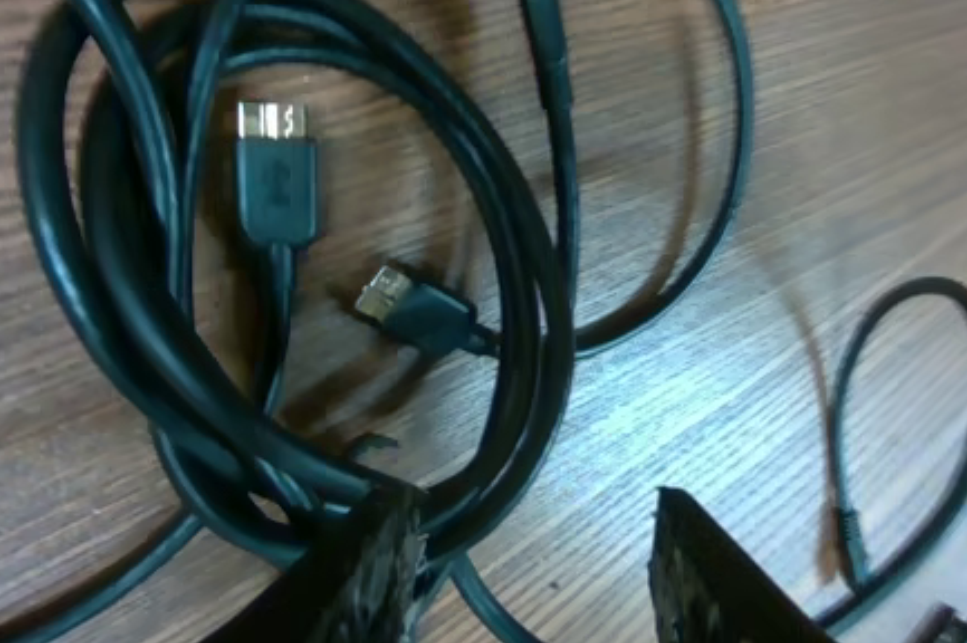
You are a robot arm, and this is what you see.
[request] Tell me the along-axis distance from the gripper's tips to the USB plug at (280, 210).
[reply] 5.7cm.
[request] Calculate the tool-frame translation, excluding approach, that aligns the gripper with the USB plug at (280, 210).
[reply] Left 4.9cm, then up 2.1cm.
